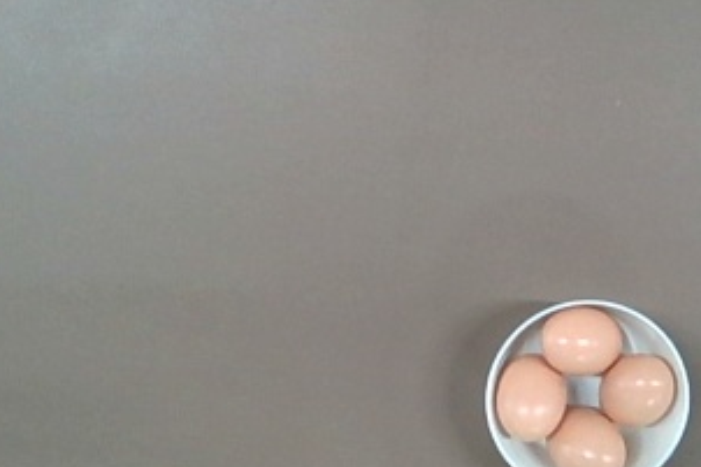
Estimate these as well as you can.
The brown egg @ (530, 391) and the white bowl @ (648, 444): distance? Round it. 8 cm
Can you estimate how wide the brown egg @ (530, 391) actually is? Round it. Best guess: 4 cm.
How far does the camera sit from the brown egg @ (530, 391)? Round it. The brown egg @ (530, 391) sits about 52 cm away.
